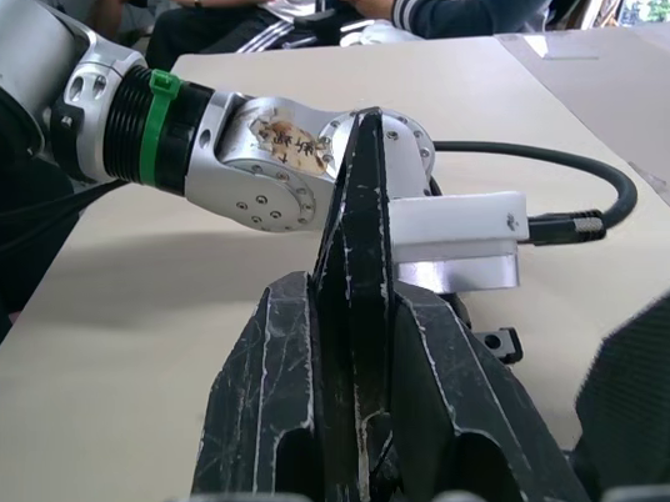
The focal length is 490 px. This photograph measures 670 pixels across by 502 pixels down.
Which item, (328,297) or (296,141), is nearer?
(328,297)

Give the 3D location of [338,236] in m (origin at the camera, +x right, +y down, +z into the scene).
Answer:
(0.000, -0.003, 0.089)

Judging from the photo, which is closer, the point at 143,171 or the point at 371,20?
the point at 143,171

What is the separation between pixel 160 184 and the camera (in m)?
0.238

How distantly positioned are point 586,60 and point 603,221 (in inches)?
18.34

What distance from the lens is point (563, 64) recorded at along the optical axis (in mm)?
528

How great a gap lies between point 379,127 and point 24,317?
0.259m

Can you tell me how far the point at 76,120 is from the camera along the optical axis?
213 mm

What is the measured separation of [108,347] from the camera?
252 millimetres

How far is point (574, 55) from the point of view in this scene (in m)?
0.548

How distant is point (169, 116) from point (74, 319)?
13.0 centimetres

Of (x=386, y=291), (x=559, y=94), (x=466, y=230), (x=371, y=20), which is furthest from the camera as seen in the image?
(x=371, y=20)

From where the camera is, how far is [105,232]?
1.073ft

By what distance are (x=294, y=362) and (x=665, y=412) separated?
7.7 centimetres

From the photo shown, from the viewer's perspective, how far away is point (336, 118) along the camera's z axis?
0.812 ft

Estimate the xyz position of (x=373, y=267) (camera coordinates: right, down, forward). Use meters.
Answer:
(0.007, 0.003, 0.086)

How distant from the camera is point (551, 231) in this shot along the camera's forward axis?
0.153 metres

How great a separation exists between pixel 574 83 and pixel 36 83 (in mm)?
469

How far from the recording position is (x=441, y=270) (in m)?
0.140

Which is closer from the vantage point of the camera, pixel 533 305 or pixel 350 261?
pixel 350 261

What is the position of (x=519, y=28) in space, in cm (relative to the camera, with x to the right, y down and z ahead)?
(38.8, -47.0, 102.9)

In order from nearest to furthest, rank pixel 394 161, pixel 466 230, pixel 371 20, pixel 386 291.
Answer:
pixel 386 291 < pixel 466 230 < pixel 394 161 < pixel 371 20

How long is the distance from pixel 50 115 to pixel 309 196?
125 millimetres
